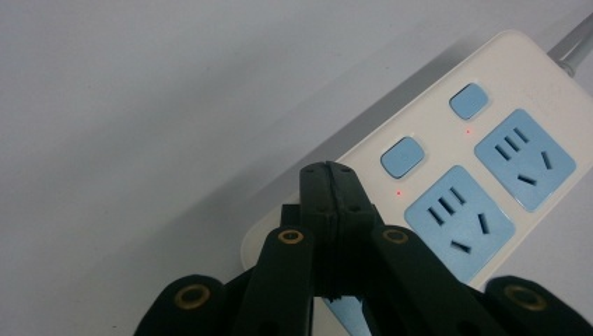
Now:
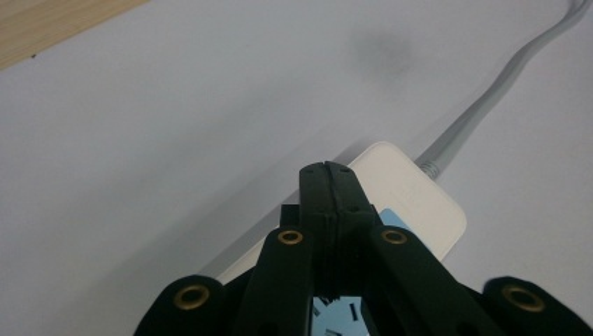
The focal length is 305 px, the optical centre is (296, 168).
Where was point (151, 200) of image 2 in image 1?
[220, 96]
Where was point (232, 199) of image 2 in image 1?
[315, 99]
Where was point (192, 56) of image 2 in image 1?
out of view
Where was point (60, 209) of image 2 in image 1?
[115, 101]
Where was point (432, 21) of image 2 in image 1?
out of view
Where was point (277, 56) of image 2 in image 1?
out of view
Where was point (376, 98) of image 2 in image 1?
out of view
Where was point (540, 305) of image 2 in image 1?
on the gripper
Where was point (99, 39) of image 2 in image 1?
out of view
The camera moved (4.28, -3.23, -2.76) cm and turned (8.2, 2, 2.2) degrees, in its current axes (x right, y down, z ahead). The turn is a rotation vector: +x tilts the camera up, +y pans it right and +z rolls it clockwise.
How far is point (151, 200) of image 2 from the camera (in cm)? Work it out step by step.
In image 1: (220, 96)
Lens distortion: small
Corrected for the turn = (220, 96) rotated by (-8.2, -2, -2.2) degrees = (209, 144)
Shift in x = 209 - 151 = 58 px
Pixels from centre = 209 - 296 = -87 px
Depth = (focal length * move right - pixels from centre * move ahead) / shift = (305 * 4.28 - (-87) * (-2.76)) / 58 = (1305.4 - 240.12) / 58 = 1065.28 / 58 = 18.4 cm
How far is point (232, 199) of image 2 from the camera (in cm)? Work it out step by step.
In image 1: (315, 99)
Lens distortion: small
Corrected for the turn = (315, 99) rotated by (-8.2, -2, -2.2) degrees = (302, 143)
Shift in x = 302 - 232 = 70 px
Pixels from centre = 302 - 296 = 6 px
Depth = (focal length * move right - pixels from centre * move ahead) / shift = (305 * 4.28 - 6 * (-2.76)) / 70 = (1305.4 - (-16.56)) / 70 = 1321.96 / 70 = 18.9 cm
